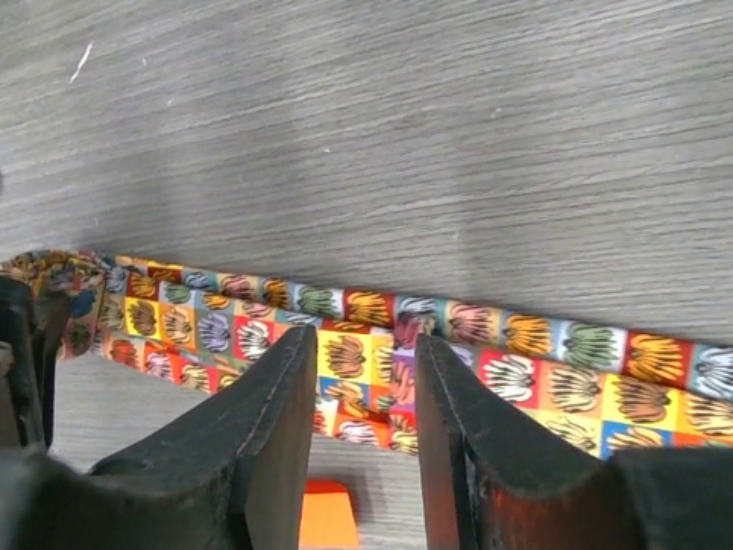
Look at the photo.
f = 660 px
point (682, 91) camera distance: 22 centimeters
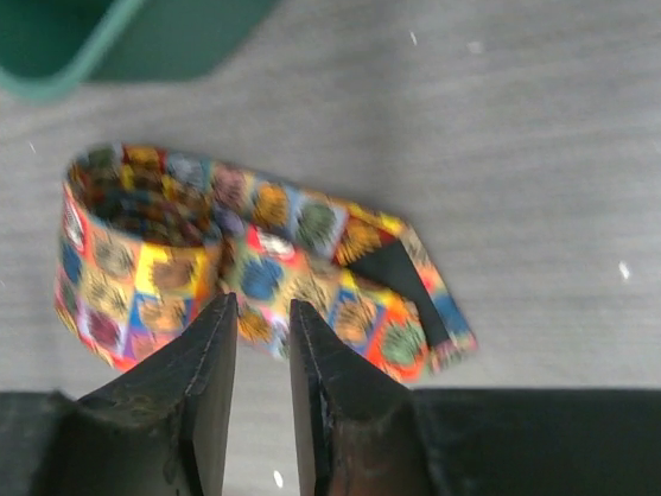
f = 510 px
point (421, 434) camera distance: 3 centimeters
